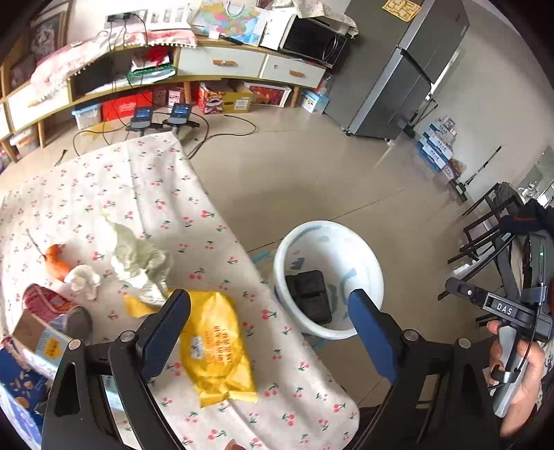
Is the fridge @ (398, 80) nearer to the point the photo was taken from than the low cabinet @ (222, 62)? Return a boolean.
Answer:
False
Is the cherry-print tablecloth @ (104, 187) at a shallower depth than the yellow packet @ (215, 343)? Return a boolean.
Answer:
False
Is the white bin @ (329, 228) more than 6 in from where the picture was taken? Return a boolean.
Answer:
True
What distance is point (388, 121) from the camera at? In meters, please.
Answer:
1.413 m.
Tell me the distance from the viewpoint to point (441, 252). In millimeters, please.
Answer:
1031 mm.
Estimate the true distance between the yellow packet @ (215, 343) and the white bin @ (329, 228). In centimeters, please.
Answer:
25.0 cm.
